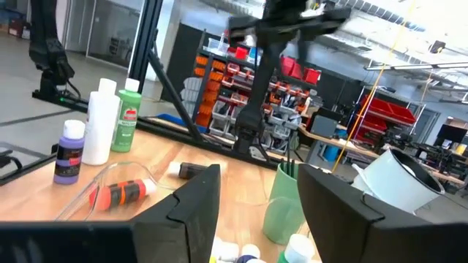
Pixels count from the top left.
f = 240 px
As seen in the photo, from the gripper the tall white bottle near (104, 101) is off to the left.
The direction the small purple bottle near (67, 163) must move sideways to be horizontally centred in the image is right.
If the robot picked up the green cup, it would carry it to the small purple bottle near (67, 163) by moving it to the left in the frame.
In image terms, the vertical direction the small purple bottle near (67, 163) must move to reach the tall white bottle near (104, 101) is up.
the on-screen vertical direction for getting the small purple bottle near (67, 163) to the green cup is down
